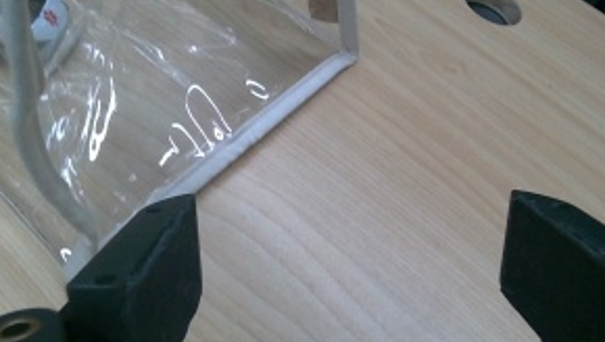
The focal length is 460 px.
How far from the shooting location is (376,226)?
0.746 ft

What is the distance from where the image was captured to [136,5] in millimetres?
277

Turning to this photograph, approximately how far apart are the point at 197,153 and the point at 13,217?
0.084 metres

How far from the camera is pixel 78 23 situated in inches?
10.25

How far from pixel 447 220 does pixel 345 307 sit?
7.7 cm

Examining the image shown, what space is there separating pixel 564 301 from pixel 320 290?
0.445 ft

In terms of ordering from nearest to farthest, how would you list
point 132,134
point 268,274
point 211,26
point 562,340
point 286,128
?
point 562,340
point 268,274
point 132,134
point 286,128
point 211,26

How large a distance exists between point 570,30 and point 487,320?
0.266 meters

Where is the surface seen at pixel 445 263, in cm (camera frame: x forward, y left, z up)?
(22.3, -7.1, -4.6)

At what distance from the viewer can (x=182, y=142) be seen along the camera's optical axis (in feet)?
0.761

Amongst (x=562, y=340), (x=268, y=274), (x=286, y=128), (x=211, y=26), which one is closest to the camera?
(x=562, y=340)

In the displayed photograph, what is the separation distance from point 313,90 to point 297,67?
0.025m

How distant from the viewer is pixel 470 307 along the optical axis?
0.699ft

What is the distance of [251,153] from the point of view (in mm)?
237

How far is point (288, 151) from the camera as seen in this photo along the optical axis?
0.242 meters

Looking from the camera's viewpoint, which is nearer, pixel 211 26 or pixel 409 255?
pixel 409 255

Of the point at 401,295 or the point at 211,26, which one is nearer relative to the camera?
the point at 401,295

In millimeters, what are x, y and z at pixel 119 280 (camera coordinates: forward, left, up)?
(66, 27, -16)

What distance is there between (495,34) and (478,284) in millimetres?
202

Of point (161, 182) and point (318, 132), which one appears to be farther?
point (318, 132)

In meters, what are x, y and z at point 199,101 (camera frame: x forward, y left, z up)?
(0.248, 0.055, 0.038)

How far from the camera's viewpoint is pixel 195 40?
27.1 cm

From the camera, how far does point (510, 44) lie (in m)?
0.332
